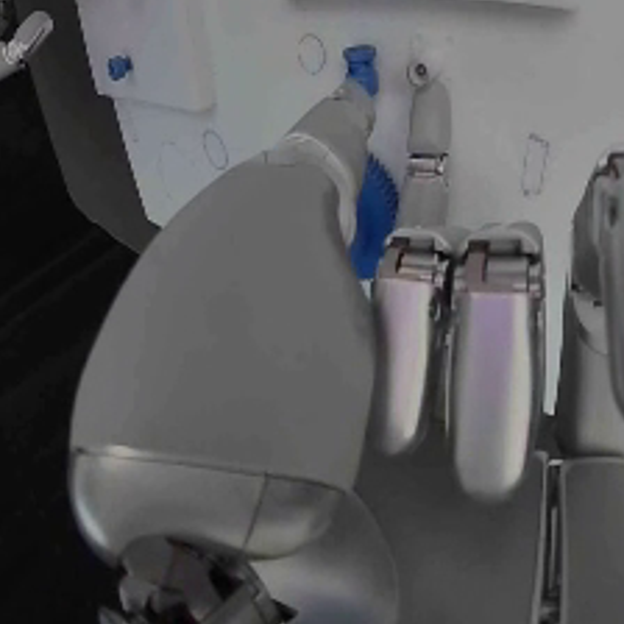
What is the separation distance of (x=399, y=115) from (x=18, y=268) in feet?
3.831

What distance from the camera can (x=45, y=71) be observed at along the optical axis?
345mm

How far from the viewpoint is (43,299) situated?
940 millimetres

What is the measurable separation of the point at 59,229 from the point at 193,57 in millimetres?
1103

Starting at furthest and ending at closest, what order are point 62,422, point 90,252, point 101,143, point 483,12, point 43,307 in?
1. point 90,252
2. point 43,307
3. point 62,422
4. point 101,143
5. point 483,12

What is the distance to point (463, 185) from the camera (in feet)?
0.459

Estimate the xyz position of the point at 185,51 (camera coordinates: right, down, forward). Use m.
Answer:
(-0.069, -0.105, 0.174)

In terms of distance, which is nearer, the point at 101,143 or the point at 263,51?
the point at 263,51

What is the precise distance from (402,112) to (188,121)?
0.147m

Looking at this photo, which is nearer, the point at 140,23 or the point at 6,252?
the point at 140,23

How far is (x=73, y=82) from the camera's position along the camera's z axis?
309 mm

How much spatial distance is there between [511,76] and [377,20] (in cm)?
5.3

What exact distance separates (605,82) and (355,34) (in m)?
0.094

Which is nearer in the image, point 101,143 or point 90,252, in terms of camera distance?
point 101,143

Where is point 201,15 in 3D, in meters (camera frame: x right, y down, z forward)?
(-0.060, -0.119, 0.167)

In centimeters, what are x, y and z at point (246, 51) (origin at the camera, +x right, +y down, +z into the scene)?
(-3.4, -9.9, 16.6)

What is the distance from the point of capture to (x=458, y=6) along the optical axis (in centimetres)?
10.3

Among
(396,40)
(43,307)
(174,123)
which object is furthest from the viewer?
(43,307)

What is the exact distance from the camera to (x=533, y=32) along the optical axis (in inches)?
3.68

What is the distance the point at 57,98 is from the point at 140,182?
7.23 inches

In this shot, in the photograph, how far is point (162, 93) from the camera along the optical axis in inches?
7.95

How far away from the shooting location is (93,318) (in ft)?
3.112

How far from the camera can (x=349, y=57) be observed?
129 mm
